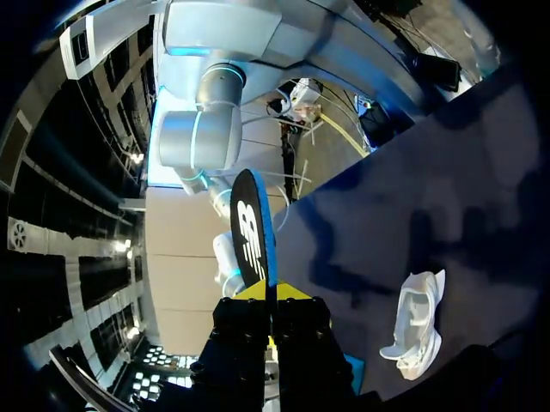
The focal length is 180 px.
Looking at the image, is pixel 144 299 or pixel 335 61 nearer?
pixel 335 61

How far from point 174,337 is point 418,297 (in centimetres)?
273.1

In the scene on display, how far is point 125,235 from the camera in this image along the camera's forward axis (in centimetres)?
517.3

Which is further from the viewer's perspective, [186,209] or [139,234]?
[139,234]

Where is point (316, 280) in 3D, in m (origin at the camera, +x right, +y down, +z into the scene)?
(0.173, 0.281, 0.678)

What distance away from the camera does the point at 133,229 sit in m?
5.352

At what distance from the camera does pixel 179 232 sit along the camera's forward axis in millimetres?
1941

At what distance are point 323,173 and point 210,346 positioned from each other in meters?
1.974

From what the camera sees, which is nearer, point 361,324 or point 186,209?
point 361,324

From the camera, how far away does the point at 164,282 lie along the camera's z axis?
1835 millimetres

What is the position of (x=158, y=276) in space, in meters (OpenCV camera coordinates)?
(-1.416, 0.819, 1.807)

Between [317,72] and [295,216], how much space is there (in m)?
0.652

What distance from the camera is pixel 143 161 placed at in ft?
17.589

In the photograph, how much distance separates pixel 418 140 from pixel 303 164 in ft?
6.610

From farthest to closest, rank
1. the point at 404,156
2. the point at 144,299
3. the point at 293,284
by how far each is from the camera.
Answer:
the point at 144,299 > the point at 293,284 > the point at 404,156

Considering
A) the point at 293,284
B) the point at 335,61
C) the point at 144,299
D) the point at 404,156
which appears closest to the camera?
the point at 404,156

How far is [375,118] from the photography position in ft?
2.952

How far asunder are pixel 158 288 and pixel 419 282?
2.472m

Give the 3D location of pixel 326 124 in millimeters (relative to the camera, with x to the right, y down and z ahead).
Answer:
(607, -972, 1841)

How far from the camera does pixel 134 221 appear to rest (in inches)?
211.93

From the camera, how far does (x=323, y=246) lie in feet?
2.164

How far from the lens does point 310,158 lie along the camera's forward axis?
2134 mm

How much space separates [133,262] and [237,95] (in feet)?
24.552
